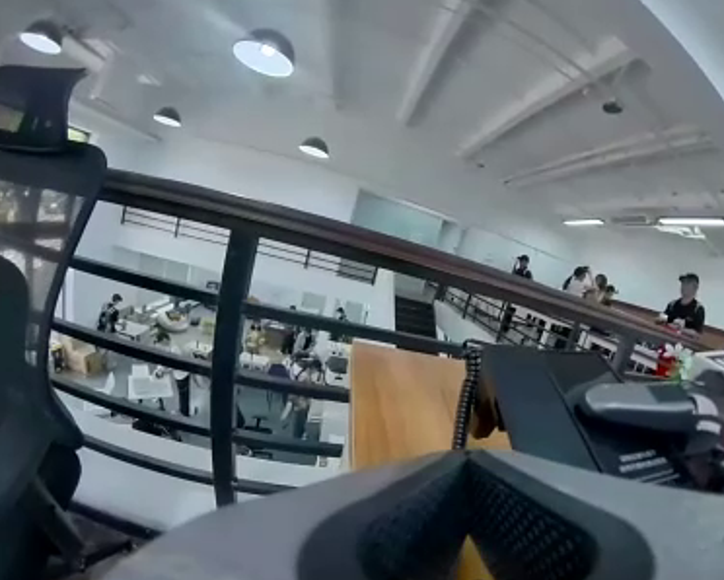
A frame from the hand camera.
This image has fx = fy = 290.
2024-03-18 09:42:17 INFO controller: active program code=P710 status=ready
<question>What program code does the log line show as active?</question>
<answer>The active program code is P710.</answer>
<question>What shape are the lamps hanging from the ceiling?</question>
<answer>The hanging lamps are dome-shaped.</answer>
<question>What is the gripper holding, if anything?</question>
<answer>Nothing that can be seen</answer>
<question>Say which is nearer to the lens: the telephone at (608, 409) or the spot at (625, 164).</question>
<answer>That would be the telephone at (608, 409).</answer>
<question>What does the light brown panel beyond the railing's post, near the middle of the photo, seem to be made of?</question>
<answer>Wood</answer>
